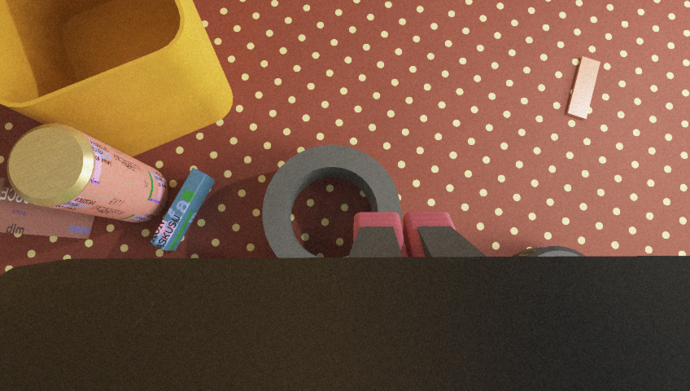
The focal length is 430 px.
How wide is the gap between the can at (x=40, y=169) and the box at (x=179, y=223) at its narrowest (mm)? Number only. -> 14
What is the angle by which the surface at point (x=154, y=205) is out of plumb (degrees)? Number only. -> 0
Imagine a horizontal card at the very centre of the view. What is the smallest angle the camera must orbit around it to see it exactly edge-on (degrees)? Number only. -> 82
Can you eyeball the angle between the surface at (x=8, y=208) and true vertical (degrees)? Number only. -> 0
